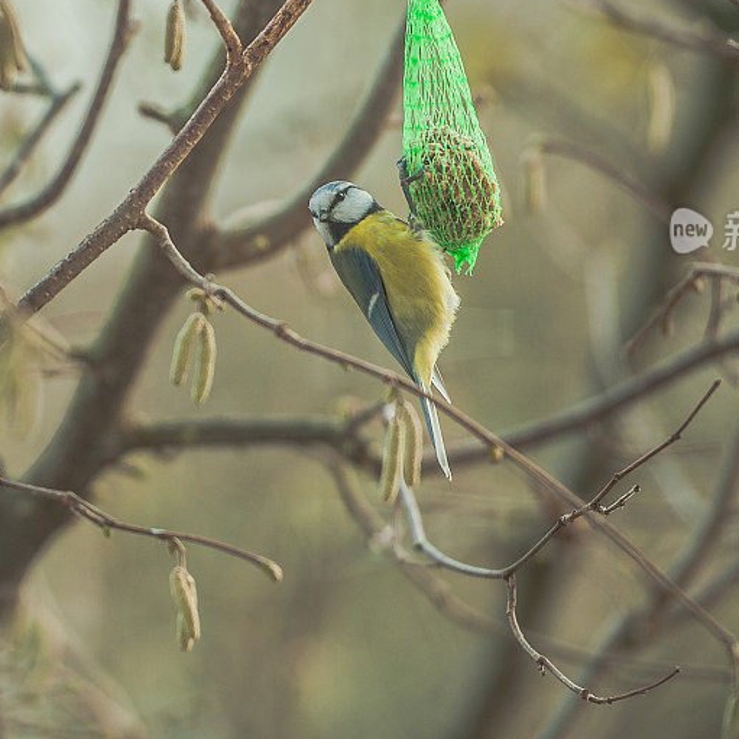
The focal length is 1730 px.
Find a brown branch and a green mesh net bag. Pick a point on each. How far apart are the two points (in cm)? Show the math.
Brown branch: pixel (427, 395), depth ~ 67.8 cm
Green mesh net bag: pixel (441, 123), depth ~ 70.7 cm
Gap in the image plane ~ 10.9 cm
Depth gap = 70.7 - 67.8 = 2.9 cm
Distance = sqrt(gap in the image plane**2 + depth gap**2) = sqrt(10.9**2 + 2.9**2) = 11.3 cm
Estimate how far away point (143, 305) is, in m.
0.921
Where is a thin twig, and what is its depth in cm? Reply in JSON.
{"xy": [94, 511], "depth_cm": 70.7}
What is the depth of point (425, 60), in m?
0.721
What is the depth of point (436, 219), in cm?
69.3
